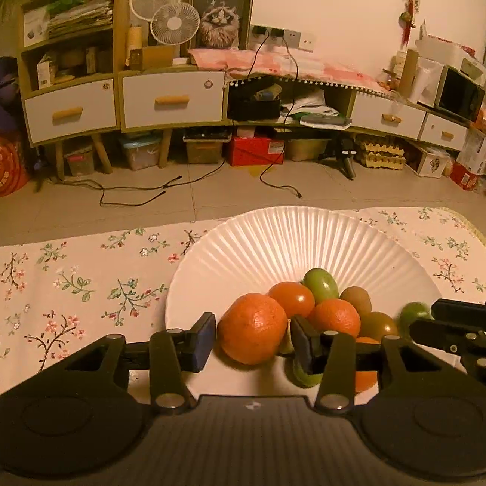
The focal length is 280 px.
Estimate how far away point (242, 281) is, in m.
0.213
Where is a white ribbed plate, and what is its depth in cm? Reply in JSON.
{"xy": [260, 248], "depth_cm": 23.1}
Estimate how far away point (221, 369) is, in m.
0.152
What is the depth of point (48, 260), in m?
0.220
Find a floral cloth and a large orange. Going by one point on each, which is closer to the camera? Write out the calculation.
Floral cloth: pixel (36, 303), depth: about 18.7 cm
Large orange: pixel (252, 329), depth: about 14.6 cm
Depths: 14.6 < 18.7
Answer: large orange
